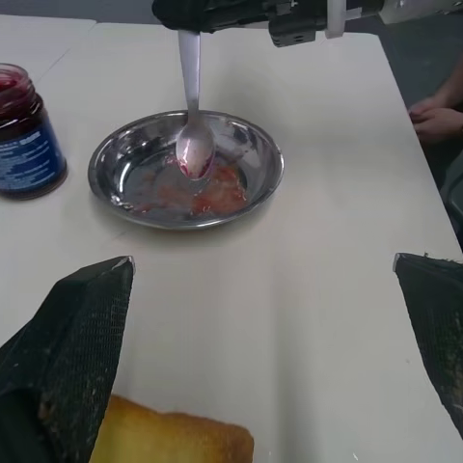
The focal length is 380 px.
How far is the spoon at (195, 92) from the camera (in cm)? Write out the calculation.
Actual span ≈ 9.2 cm
Edge pixels: (195, 33), (195, 179)
Apparent span = 179 − 33 = 146 px
Distance = focal length × actual span ÷ apparent span = 380 × 9.2 ÷ 146 = 23.9 cm
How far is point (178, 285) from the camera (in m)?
0.23
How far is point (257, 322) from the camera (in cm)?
21.1
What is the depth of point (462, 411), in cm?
7.3
